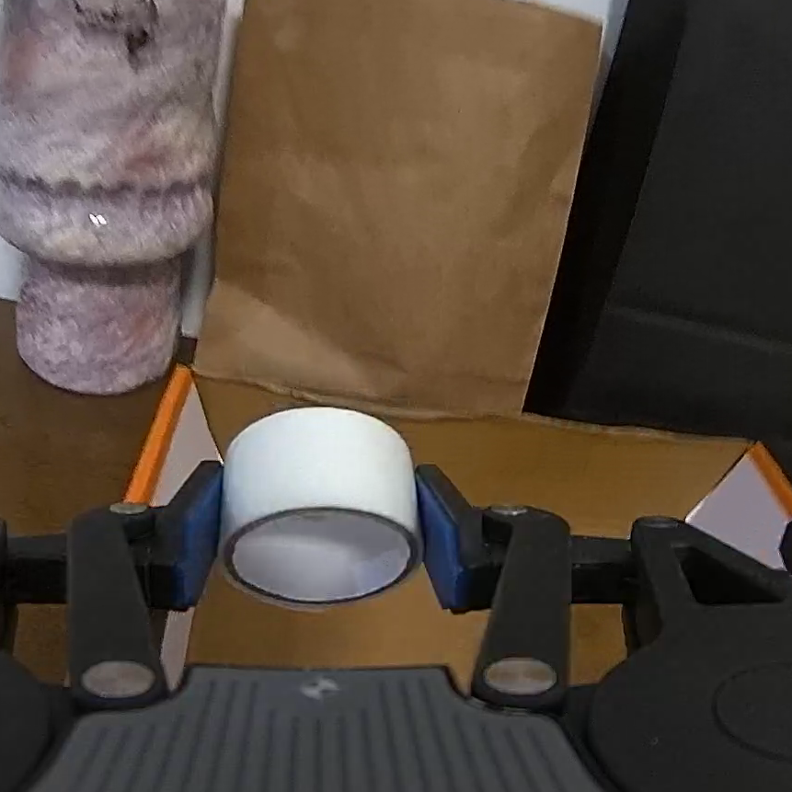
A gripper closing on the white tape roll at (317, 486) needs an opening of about 38mm.
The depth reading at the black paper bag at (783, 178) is 298mm.
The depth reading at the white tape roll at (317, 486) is 126mm.
